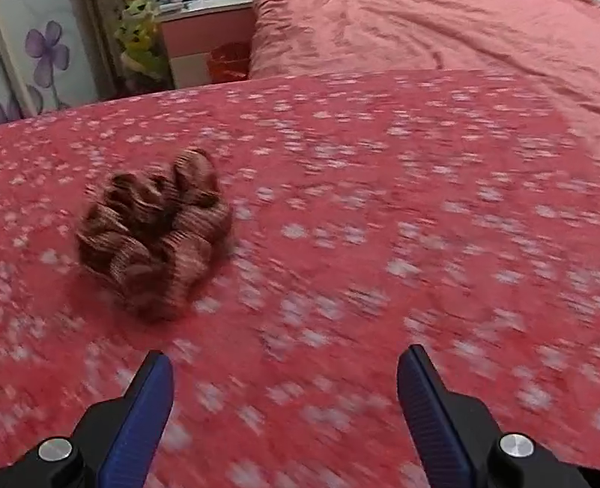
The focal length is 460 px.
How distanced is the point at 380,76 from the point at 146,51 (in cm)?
191.1

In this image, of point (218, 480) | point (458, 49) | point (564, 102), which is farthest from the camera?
point (458, 49)

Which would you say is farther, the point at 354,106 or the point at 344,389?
the point at 354,106

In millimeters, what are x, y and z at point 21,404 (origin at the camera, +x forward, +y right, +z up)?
(174, -127, -73)

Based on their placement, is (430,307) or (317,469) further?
(430,307)

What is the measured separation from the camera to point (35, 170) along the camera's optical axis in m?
0.32

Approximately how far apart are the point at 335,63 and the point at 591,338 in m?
1.01

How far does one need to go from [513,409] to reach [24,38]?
1.83 m

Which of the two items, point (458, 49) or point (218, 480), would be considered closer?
point (218, 480)

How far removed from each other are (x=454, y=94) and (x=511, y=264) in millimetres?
197

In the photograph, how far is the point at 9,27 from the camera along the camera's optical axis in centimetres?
125.9

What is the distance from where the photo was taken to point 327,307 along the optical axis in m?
0.21

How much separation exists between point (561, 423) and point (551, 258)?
0.308 ft

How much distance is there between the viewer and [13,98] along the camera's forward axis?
1.37 m

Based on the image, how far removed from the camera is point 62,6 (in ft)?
5.36

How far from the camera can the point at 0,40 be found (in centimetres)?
121.9

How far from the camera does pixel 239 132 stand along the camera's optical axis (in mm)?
329

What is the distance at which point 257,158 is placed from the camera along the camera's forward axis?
301 millimetres

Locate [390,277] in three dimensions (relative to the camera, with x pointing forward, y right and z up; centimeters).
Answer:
(21.6, 4.3, -1.6)

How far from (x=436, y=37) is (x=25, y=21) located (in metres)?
1.44

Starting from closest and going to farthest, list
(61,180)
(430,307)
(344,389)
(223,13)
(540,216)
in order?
(344,389) → (430,307) → (540,216) → (61,180) → (223,13)

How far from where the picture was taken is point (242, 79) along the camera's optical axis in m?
1.63

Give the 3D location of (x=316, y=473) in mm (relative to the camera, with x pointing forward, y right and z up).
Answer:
(150, 6, -81)
